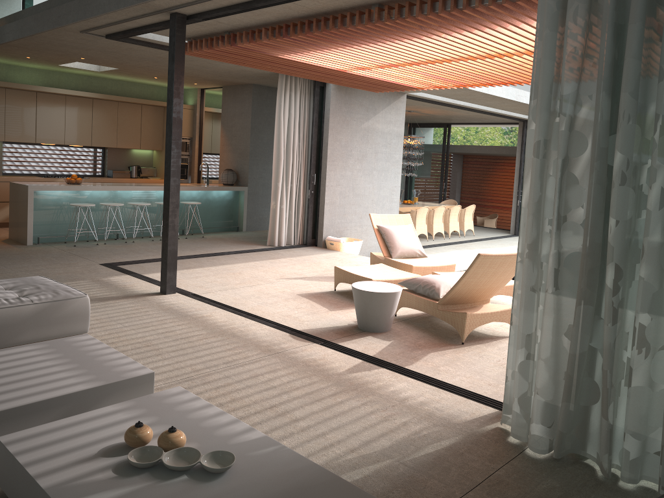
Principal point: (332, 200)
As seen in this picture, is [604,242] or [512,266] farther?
[512,266]

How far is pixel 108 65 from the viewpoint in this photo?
9.93 meters

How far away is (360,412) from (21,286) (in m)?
2.91

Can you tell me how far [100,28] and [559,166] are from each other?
589 centimetres

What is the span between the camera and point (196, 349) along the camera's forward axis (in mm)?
4461

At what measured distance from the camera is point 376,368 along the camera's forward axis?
4258mm

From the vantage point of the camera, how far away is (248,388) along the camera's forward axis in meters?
3.76

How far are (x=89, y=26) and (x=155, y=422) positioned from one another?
18.4 ft

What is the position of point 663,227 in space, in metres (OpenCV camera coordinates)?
(1.58, 0.13, 2.73)

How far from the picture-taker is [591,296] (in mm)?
2947

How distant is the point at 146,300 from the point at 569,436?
4.20 meters

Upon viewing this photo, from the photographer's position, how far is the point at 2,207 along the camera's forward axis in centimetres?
1014

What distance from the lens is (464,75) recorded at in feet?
25.3

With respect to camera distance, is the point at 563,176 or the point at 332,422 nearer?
the point at 563,176

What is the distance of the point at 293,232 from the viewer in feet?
32.9

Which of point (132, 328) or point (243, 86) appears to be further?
point (243, 86)

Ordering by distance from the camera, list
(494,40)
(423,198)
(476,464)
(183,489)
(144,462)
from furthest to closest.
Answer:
(423,198)
(494,40)
(476,464)
(144,462)
(183,489)

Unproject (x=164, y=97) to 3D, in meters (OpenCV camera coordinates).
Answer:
(-3.78, -2.33, 12.91)

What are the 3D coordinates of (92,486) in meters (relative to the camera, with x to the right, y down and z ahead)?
(-0.90, 1.08, 2.16)

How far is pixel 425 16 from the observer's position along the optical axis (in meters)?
4.87

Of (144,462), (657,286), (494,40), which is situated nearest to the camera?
(144,462)

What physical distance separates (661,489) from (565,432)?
1.55ft

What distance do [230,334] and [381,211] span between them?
670 centimetres
